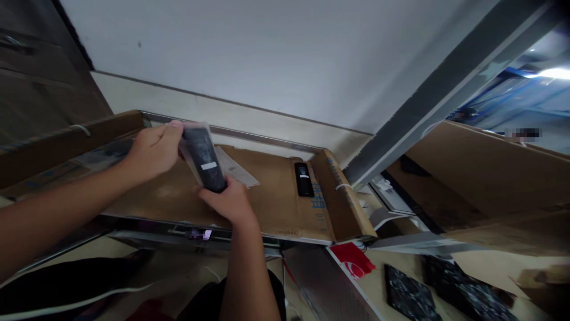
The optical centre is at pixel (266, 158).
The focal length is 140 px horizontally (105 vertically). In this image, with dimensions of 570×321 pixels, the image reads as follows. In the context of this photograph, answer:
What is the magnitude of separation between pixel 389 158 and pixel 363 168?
0.197 feet

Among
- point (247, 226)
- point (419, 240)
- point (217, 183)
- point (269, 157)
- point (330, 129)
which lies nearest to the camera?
point (247, 226)

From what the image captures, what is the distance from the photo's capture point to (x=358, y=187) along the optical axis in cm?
38.7

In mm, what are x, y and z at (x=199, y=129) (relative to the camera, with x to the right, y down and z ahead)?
(-112, -65, 235)

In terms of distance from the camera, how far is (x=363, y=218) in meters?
0.26

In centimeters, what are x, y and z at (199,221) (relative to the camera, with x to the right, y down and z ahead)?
(-13.3, 16.6, 28.1)

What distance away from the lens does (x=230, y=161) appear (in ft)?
1.44

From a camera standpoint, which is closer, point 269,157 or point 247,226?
point 247,226

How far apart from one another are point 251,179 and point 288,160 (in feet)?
0.64

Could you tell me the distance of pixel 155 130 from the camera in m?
0.20

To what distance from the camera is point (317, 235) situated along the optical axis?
11.71 inches

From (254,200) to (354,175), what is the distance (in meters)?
0.28

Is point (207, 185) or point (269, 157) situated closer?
point (207, 185)

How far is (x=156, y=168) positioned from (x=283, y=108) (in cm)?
36.2

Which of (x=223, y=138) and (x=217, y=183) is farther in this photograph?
(x=223, y=138)

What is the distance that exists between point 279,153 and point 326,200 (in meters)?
0.26

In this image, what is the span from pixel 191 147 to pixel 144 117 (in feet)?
1.11

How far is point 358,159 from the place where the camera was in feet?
1.22

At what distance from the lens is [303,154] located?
20.91 inches

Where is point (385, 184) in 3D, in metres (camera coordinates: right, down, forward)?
(0.364, 0.104, 0.430)

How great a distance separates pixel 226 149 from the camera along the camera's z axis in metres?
0.50

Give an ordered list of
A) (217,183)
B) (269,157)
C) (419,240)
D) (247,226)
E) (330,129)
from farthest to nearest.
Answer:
1. (419,240)
2. (269,157)
3. (330,129)
4. (217,183)
5. (247,226)

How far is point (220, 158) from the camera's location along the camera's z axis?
44.0cm
